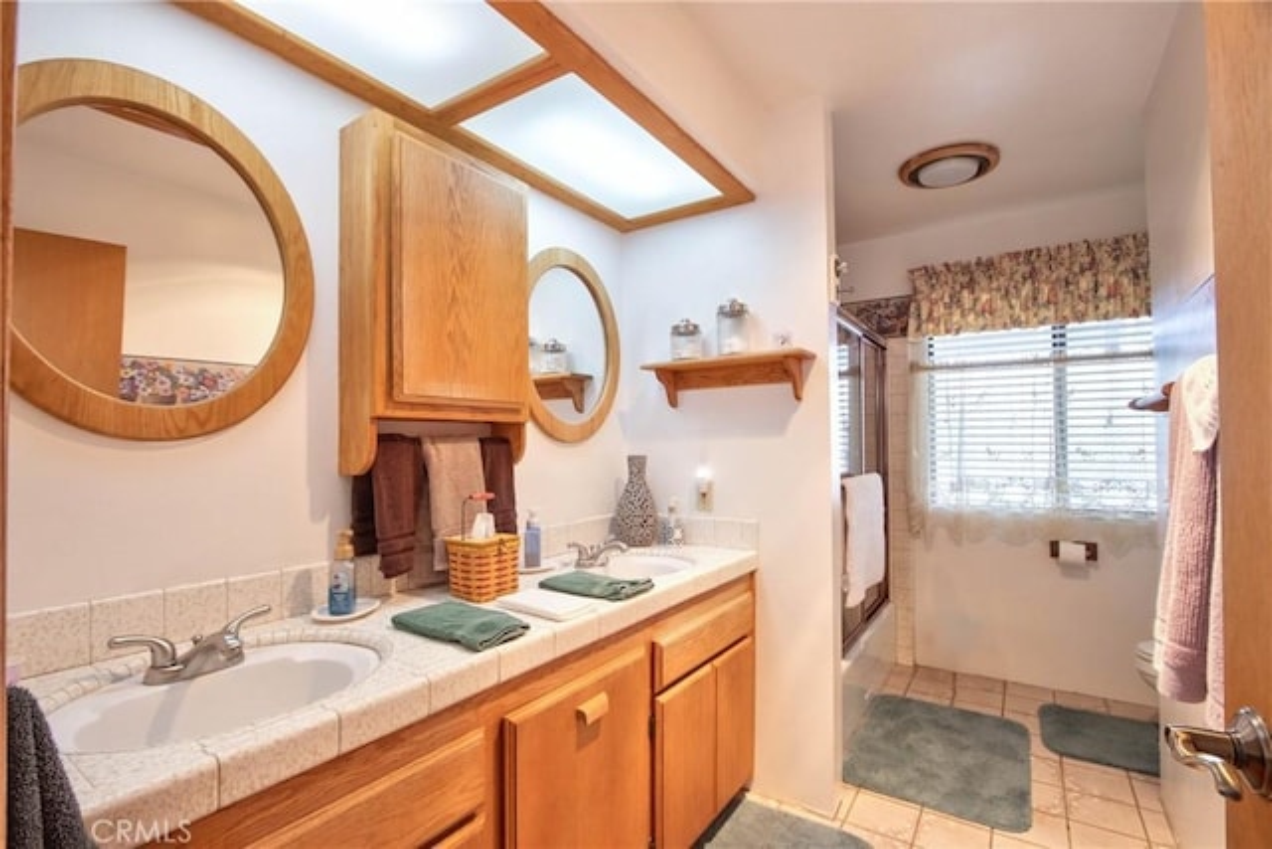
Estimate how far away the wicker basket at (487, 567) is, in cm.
154.9
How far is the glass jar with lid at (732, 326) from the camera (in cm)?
219.3
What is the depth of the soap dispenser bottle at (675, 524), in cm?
230.0
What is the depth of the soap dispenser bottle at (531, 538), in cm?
187.8
